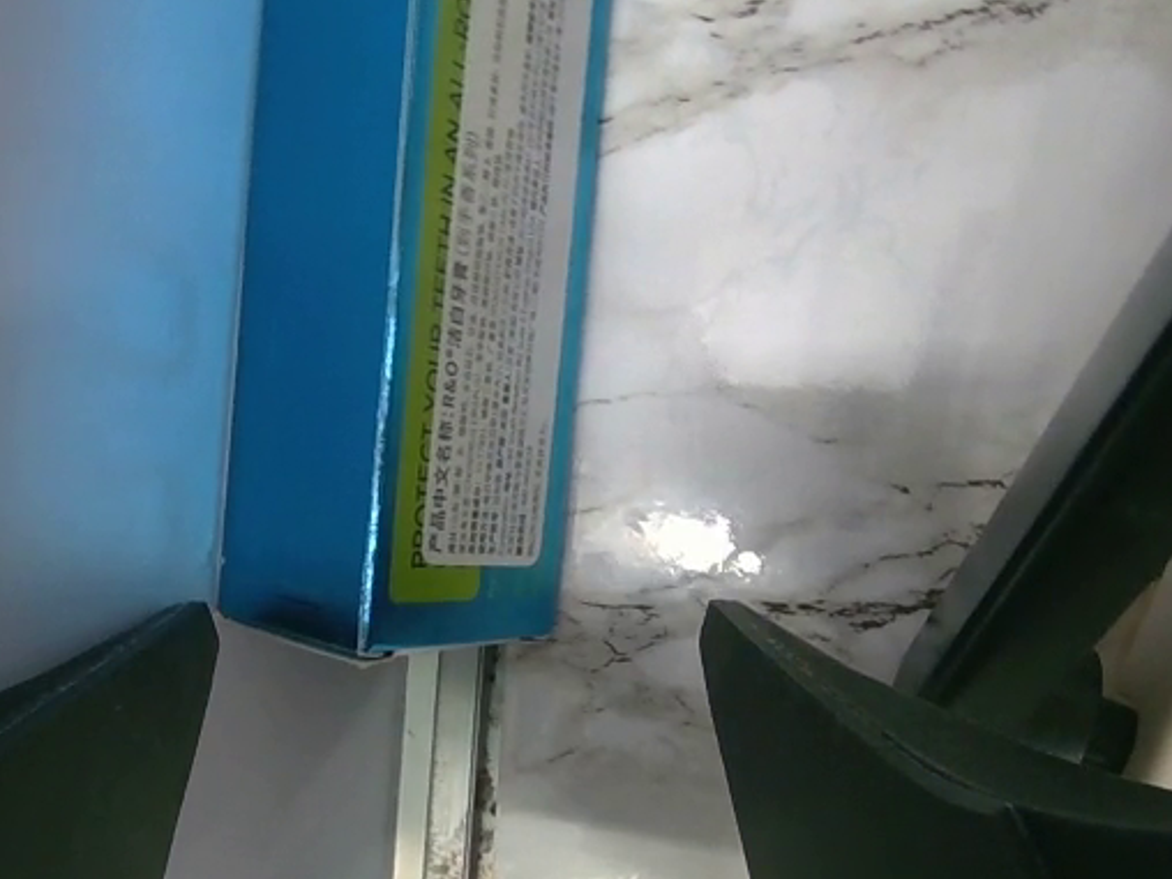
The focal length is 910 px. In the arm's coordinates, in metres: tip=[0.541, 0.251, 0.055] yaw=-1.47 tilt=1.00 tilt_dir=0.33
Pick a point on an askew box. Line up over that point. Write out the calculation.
Askew box: pixel (430, 74)
Spot straight below the gripper: (447, 620)
Offset right in the image ~ 0.005 m
Offset up in the image ~ 0.082 m
Image right, in the arm's axes = (cos(yaw), sin(yaw)) = (cos(-1.47), sin(-1.47)) = (0.101, -0.995)
Image up, in the arm's axes = (-sin(yaw), cos(yaw)) = (0.995, 0.101)
Move = offset right * image right + offset up * image up = 0.005 * (0.101, -0.995) + 0.082 * (0.995, 0.101) = (0.082, 0.003) m
New position = tip + move = (0.541, 0.251) + (0.082, 0.003) = (0.623, 0.254) m
Length of the move = sqrt(0.082**2 + 0.003**2) = 0.082 m
Lined up already (within 0.02 m)? 0.082 >= 0.02, so no
